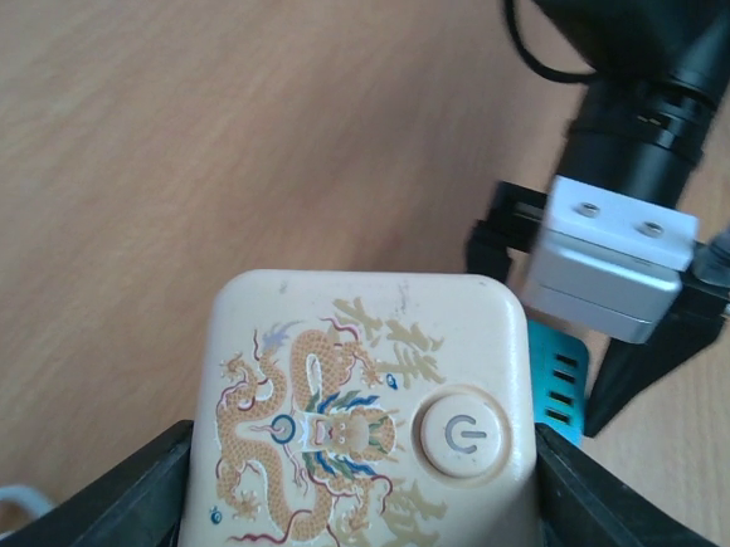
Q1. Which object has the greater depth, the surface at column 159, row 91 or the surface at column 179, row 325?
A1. It's the surface at column 159, row 91.

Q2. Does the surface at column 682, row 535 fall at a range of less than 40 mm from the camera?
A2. No.

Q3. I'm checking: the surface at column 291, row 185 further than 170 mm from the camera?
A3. Yes.

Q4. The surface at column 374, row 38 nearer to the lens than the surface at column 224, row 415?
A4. No.

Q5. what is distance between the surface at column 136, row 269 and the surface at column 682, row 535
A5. Roughly 289 mm in a straight line.

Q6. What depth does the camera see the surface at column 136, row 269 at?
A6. I'd estimate 288 mm.

